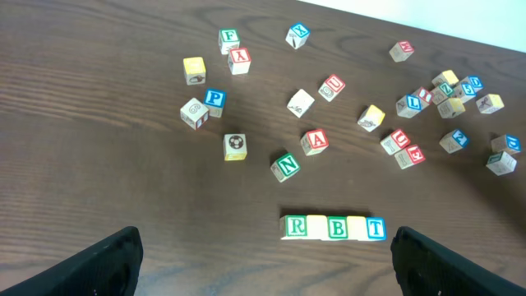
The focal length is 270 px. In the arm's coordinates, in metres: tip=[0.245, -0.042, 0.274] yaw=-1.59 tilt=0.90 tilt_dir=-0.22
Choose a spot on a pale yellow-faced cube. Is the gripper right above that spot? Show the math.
Pale yellow-faced cube: pixel (371, 118)
Spot straight below the gripper: (210, 260)
Offset right in the image ≈ 0.253 m
Offset up in the image ≈ 0.230 m
Image right, in the arm's axes = (cos(yaw), sin(yaw)) = (cos(-1.59), sin(-1.59)) = (-0.019, -1.000)
Image up, in the arm's axes = (-sin(yaw), cos(yaw)) = (1.000, -0.019)
Move = offset right × image right + offset up × image up = 0.253 × (-0.019, -1.000) + 0.230 × (1.000, -0.019) = (0.225, -0.257) m
Goal = tip + move = (0.245, -0.042) + (0.225, -0.257) = (0.470, -0.299) m
Length of the move = √(0.225² + (-0.257)²) = 0.342 m
Lined up (within 0.02 m)? 0.342 ≥ 0.02, so no
